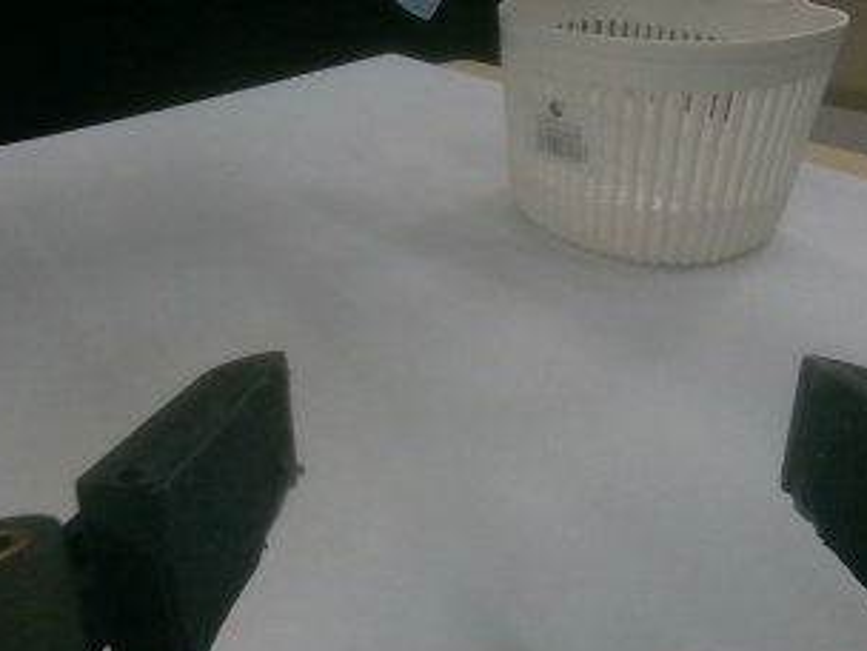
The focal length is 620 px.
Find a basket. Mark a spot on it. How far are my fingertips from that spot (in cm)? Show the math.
Where the fingertips would meet: at (530, 378), depth ≈ 11.2 cm
Basket: at (668, 127), depth ≈ 26.1 cm
Forward = object depth − fingertip depth = 26.1 − 11.2 = 14.9 cm
Right of the fingertips ≈ 7.0 cm
Down from the fingertips ≈ -9.7 cm
Total distance = √(forward² + right² + down²) = √(14.9² + 7.0² + (-9.7)²) = 19.1 cm
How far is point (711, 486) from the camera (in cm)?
20.0
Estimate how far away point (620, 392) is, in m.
0.235
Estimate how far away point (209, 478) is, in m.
0.069
